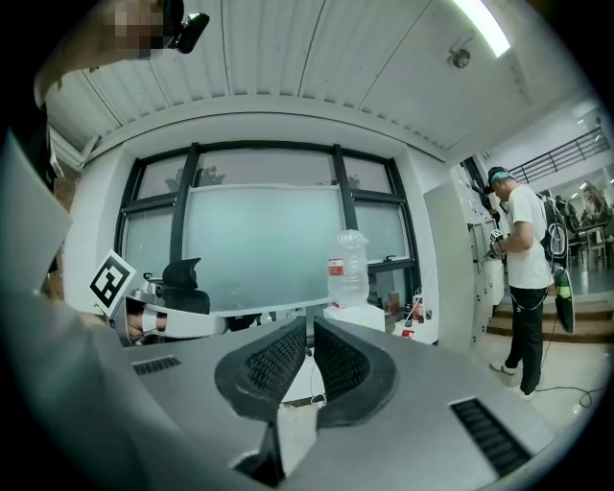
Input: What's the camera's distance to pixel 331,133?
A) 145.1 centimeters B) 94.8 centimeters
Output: A
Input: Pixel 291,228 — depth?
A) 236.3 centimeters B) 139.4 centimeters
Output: B
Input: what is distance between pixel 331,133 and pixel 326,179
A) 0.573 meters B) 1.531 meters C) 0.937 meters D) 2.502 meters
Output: A
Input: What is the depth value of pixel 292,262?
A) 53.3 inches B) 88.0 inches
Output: A
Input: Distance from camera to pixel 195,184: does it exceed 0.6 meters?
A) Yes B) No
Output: A
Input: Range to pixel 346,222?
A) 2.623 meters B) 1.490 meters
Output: B
